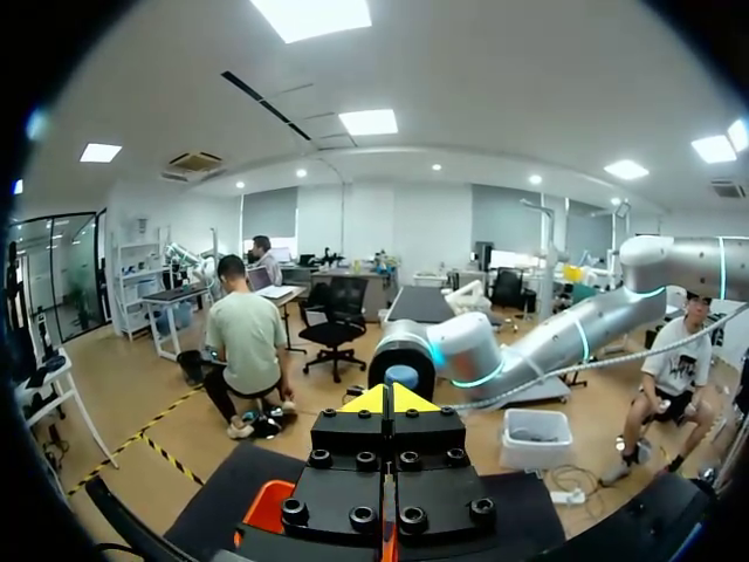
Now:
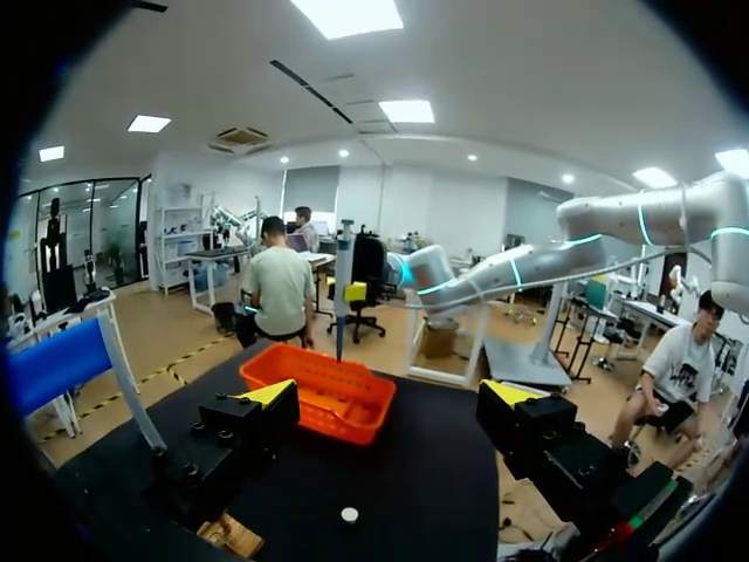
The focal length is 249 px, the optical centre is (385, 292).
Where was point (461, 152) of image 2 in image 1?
[425, 162]
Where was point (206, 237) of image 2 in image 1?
[166, 273]
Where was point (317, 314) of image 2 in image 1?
[290, 352]
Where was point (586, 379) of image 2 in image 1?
[582, 383]
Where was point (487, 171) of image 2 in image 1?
[452, 179]
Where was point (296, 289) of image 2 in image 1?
[265, 340]
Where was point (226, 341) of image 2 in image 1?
[197, 394]
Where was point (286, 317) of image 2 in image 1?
[258, 374]
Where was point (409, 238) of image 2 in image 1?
[376, 258]
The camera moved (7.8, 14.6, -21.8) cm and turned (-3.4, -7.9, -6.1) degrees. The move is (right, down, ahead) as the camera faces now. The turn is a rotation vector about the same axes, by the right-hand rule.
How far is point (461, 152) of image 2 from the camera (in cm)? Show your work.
In image 1: (425, 162)
Lens distortion: too large to triangulate
Depth ≈ 349.0 cm
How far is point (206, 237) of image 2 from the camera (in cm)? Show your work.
In image 1: (166, 273)
Lens distortion: too large to triangulate
Depth ≈ 396.8 cm
